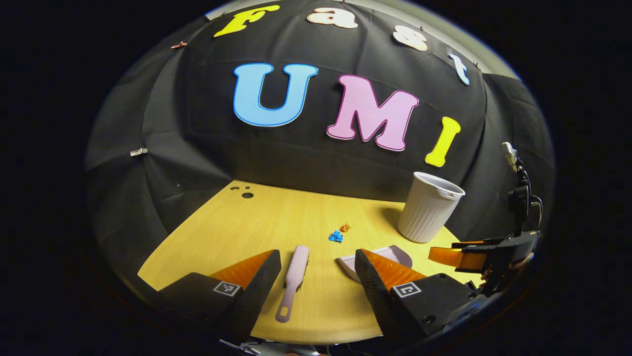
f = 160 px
1. Now determine: the spot at (x=413, y=222) or the spot at (x=246, y=178), which is farther from the camera?
Options: the spot at (x=246, y=178) | the spot at (x=413, y=222)
the spot at (x=246, y=178)
2. So how far away from us is the spot at (x=285, y=178) in this picture?
Options: 141 centimeters | 76 centimeters
76 centimeters
3. Estimate the camera's range to the spot at (x=283, y=141).
Options: 121 centimeters | 20 centimeters | 37 centimeters | 67 centimeters
67 centimeters
4. the spot at (x=423, y=220) vs the spot at (x=332, y=176), which is further away
Options: the spot at (x=332, y=176) | the spot at (x=423, y=220)
the spot at (x=332, y=176)
